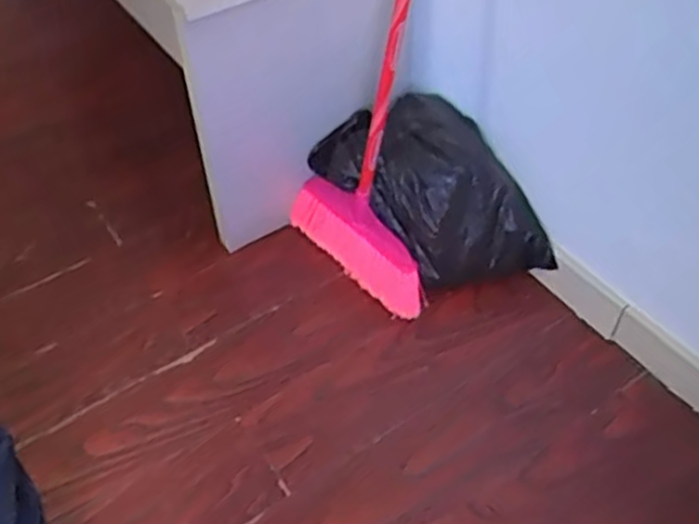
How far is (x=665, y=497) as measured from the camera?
1.05 metres

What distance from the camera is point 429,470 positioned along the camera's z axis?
3.573ft

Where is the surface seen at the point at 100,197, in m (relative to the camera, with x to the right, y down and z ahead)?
(-0.474, -0.123, 1.406)

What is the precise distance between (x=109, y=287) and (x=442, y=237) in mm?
591

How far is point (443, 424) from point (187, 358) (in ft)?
1.37

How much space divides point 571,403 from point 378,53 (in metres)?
0.62

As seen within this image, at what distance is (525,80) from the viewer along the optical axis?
3.602 ft

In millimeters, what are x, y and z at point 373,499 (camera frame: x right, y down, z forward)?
(33, 330, 1025)

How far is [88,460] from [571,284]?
0.81 meters

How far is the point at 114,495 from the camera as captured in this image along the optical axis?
1.03 m

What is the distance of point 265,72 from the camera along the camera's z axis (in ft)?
4.41

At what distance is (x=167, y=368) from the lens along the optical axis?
3.782 ft

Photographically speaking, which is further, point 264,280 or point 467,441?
point 264,280

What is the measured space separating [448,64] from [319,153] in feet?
0.89

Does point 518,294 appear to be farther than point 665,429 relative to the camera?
Yes

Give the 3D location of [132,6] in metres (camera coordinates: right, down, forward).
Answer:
(-0.344, -0.406, 1.169)

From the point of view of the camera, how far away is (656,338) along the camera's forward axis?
1113 mm

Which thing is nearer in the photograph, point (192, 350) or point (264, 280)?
point (192, 350)

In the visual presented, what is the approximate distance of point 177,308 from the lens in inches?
49.07

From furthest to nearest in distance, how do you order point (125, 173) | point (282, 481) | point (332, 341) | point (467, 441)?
point (125, 173) > point (332, 341) > point (467, 441) > point (282, 481)

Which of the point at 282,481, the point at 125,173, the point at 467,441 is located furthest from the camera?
the point at 125,173

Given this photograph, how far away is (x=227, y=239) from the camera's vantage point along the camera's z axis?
4.407 feet

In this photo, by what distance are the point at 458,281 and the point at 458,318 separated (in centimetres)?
6.4
